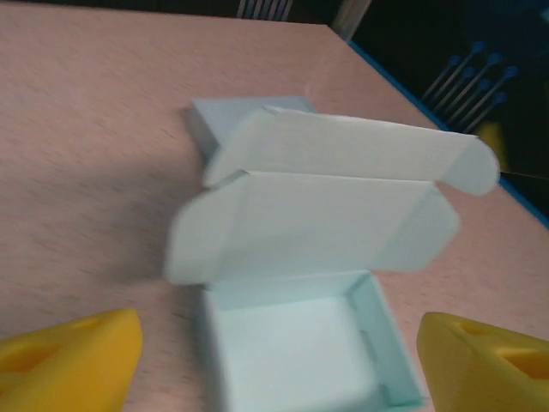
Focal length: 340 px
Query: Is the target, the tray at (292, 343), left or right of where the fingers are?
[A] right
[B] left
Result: [A]
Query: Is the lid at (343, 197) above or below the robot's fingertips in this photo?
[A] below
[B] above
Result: [B]
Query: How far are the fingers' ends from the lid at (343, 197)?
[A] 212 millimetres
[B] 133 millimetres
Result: [B]
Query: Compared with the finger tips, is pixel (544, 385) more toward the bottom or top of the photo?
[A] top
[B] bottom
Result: [B]
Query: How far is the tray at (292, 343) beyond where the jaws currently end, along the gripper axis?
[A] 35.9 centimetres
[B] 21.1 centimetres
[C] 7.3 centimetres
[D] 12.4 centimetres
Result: [D]
